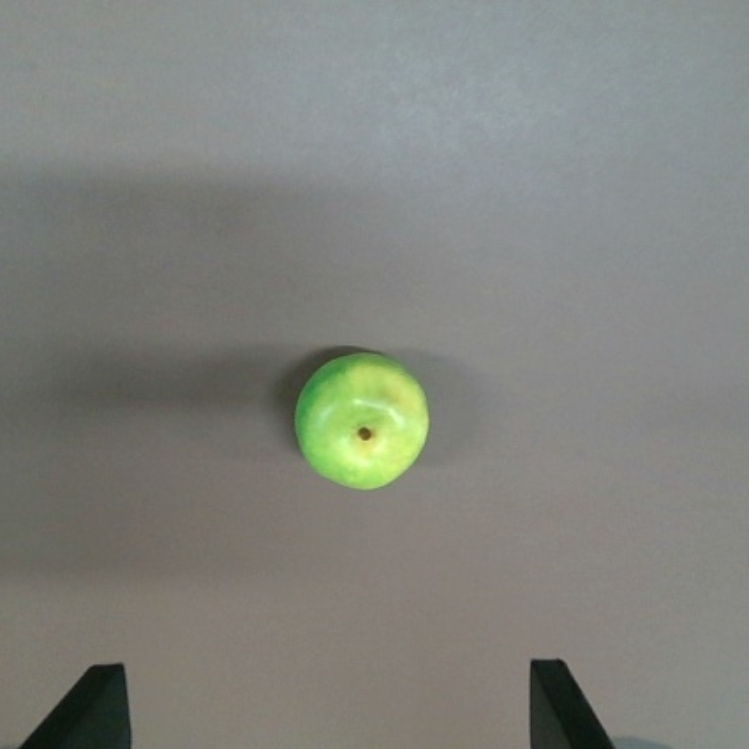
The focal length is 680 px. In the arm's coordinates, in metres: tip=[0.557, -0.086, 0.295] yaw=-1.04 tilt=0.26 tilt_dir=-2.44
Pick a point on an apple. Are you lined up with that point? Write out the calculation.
Apple: at (363, 406)
Where the gripper would land: (331, 363)
Error right in the image ≈ 0.018 m
Error up in the image ≈ -0.020 m
Image right, in the arm's axes = (cos(yaw), sin(yaw)) = (cos(-1.04), sin(-1.04)) = (0.506, -0.862)
Image up, in the arm's axes = (-sin(yaw), cos(yaw)) = (0.862, 0.506)
Move = error right * image right + error up * image up = 0.018 * (0.506, -0.862) + (-0.020) * (0.862, 0.506) = (-0.008, -0.026) m
Target = tip + move = (0.557, -0.086) + (-0.008, -0.026) = (0.549, -0.112) m
Length of the move = sqrt((-0.008)^2 + (-0.026)^2) = 0.027 m
Lined up (within 0.02 m)? 0.027 >= 0.02, so no
